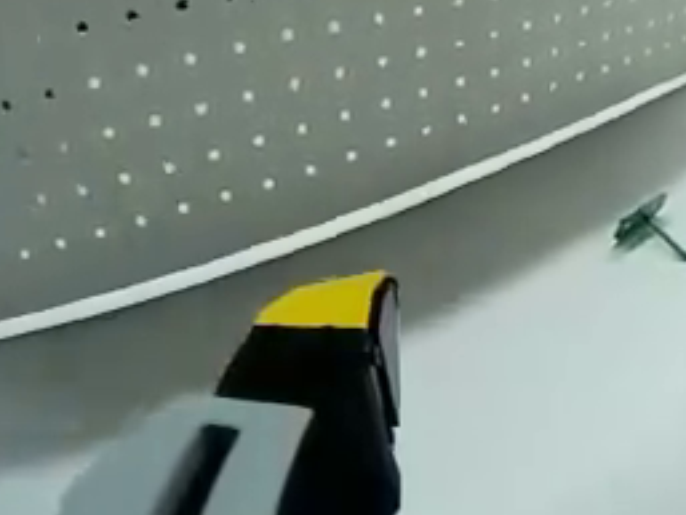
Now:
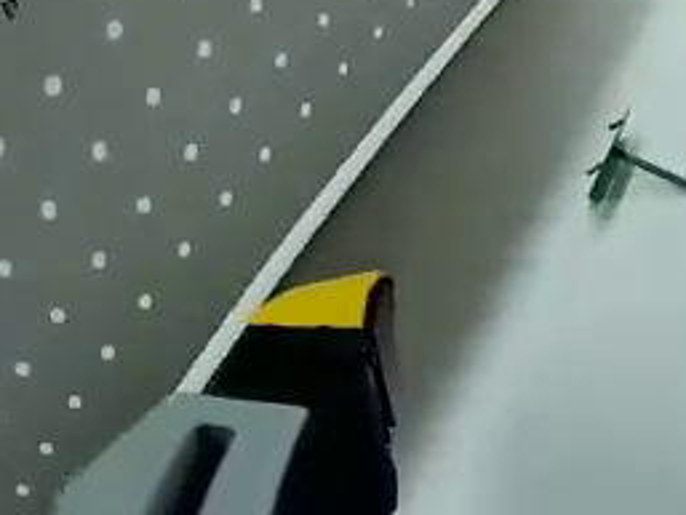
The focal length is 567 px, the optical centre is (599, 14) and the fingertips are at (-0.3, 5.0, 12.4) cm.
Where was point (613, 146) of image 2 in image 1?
[643, 210]
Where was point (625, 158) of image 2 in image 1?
[652, 225]
